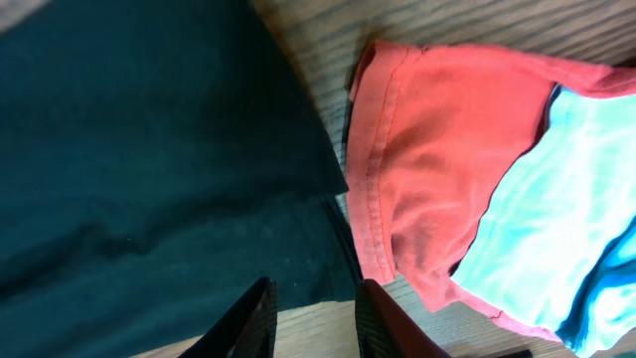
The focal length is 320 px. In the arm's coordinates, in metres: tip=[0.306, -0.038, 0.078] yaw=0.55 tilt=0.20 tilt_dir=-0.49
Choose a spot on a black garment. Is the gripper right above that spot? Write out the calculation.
Black garment: pixel (171, 177)
Where the gripper would land: (299, 155)
Offset right in the image: about -0.066 m
Offset up in the image: about -0.011 m
Image right, in the arm's axes = (cos(yaw), sin(yaw)) = (cos(0.55), sin(0.55)) = (0.853, 0.523)
Image up, in the arm's axes = (-sin(yaw), cos(yaw)) = (-0.523, 0.853)
Move = offset right * image right + offset up * image up = -0.066 * (0.853, 0.523) + (-0.011) * (-0.523, 0.853) = (-0.051, -0.044) m
Target = tip + move = (0.306, -0.038) + (-0.051, -0.044) = (0.255, -0.082) m
Distance to move = sqrt((-0.051)^2 + (-0.044)^2) = 0.067 m
Lined up (within 0.02 m)? 0.067 >= 0.02, so no
